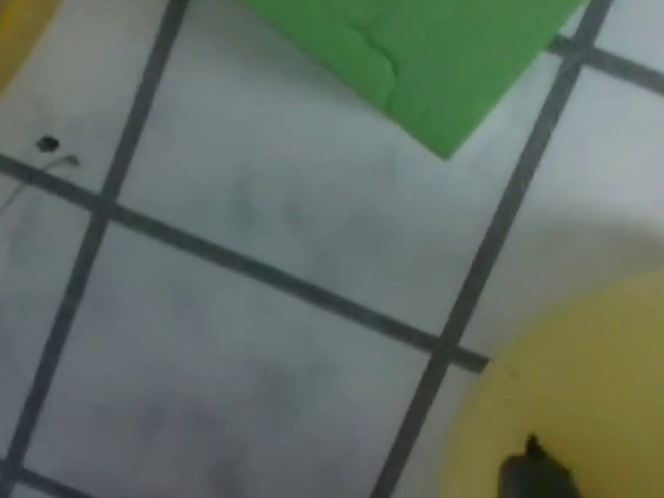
What is the depth value of the spot at (477, 116) in metres?
=> Approximately 0.110 m.
Check whether the distance from the camera to the spot at (274, 107) exceeds 0.1 m.
=> Yes.
From the spot at (650, 45), how far is the spot at (33, 443) in metres?
=> approx 0.095 m
